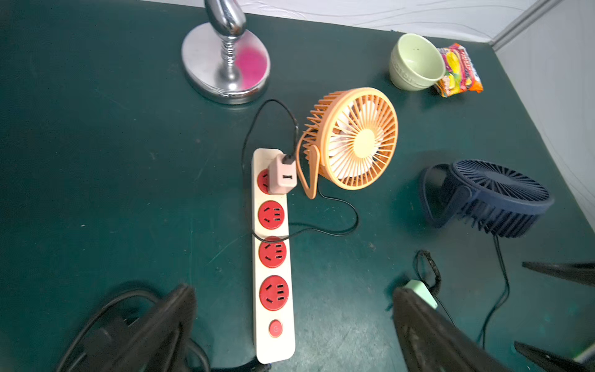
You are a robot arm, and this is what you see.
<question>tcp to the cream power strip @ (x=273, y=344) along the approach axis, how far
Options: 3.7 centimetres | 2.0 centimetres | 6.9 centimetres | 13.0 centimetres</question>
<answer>6.9 centimetres</answer>
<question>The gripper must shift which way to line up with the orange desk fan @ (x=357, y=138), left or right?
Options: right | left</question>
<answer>right</answer>
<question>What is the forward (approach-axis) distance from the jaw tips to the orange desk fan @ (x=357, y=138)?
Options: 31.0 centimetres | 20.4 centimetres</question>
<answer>20.4 centimetres</answer>
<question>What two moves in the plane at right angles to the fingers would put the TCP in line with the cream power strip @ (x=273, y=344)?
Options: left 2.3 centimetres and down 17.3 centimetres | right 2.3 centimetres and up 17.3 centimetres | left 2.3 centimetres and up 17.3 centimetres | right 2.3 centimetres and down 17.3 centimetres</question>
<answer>left 2.3 centimetres and down 17.3 centimetres</answer>
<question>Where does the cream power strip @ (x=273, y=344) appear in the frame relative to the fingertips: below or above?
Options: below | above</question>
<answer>below</answer>
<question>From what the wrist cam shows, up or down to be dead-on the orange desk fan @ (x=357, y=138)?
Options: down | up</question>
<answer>up</answer>
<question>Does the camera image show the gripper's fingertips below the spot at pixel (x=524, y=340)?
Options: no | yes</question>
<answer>no</answer>
